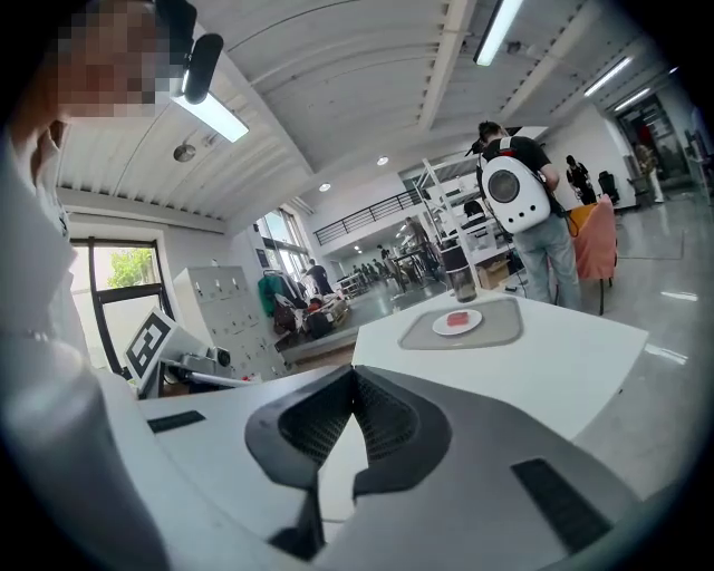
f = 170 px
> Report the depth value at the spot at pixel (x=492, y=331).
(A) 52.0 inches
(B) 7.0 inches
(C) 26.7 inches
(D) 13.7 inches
D
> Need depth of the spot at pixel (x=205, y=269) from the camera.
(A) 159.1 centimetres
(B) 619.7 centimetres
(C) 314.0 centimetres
A
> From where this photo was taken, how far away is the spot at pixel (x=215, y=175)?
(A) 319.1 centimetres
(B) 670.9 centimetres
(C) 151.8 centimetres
C
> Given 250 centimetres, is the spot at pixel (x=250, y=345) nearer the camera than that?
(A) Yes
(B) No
A
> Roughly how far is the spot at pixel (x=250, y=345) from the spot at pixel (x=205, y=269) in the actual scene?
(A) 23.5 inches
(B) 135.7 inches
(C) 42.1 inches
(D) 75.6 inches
C
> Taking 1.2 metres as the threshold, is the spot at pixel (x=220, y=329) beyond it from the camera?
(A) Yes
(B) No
A
